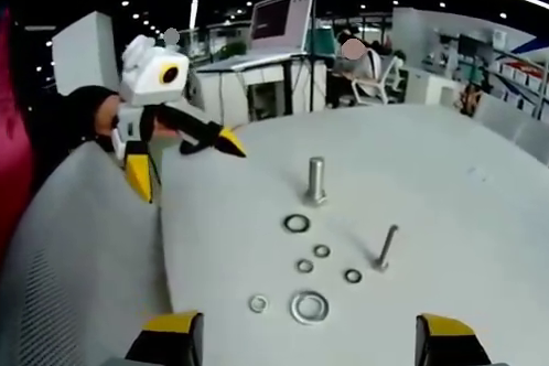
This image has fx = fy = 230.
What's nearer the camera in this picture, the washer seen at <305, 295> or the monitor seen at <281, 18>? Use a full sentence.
Looking at the washer seen at <305, 295> and the monitor seen at <281, 18>, what sits nearer the lens is the washer.
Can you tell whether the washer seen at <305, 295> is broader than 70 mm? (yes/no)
no
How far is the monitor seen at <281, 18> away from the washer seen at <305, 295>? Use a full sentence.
Between the monitor seen at <281, 18> and the washer seen at <305, 295>, the distance is 862 mm.
